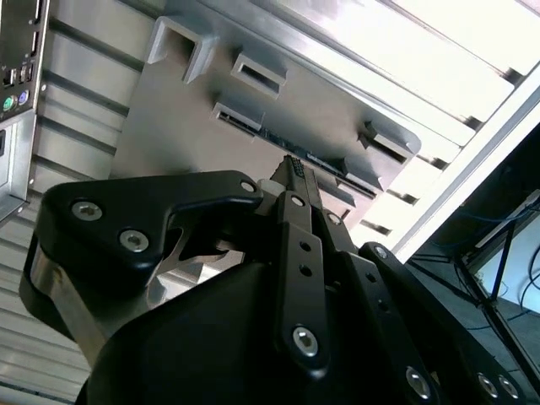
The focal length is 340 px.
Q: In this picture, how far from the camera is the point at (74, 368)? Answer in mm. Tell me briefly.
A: Maybe 467 mm.
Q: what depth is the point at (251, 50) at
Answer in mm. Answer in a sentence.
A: Its depth is about 235 mm.
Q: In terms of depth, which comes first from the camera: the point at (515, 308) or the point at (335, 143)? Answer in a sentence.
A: That would be the point at (335, 143).
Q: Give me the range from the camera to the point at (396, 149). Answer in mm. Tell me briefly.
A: 242 mm.
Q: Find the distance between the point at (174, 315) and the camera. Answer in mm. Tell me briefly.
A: 66 mm, roughly.
